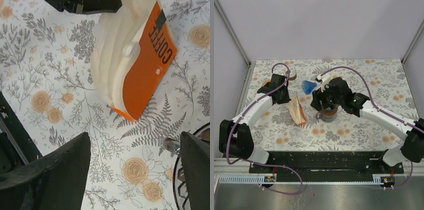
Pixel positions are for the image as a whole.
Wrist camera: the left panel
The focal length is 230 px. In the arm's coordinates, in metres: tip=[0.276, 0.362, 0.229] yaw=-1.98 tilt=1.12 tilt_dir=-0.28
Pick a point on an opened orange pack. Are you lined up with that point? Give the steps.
Opened orange pack: pixel (146, 65)
Spot straight below the gripper: (171, 152)
Error right in the image ≈ -0.022 m
Error up in the image ≈ 0.113 m
Image right, in the arm's axes = (cos(yaw), sin(yaw)) = (cos(-1.98), sin(-1.98)) = (-0.398, -0.917)
Image up, in the arm's axes = (-sin(yaw), cos(yaw)) = (0.917, -0.398)
Move = error right × image right + error up × image up = -0.022 × (-0.398, -0.917) + 0.113 × (0.917, -0.398) = (0.112, -0.025) m
Goal = tip + move = (0.276, 0.362) + (0.112, -0.025) = (0.388, 0.337) m
Distance to move = √(0.112² + (-0.025)²) = 0.115 m
Lined up (within 0.02 m)? 0.115 ≥ 0.02, so no
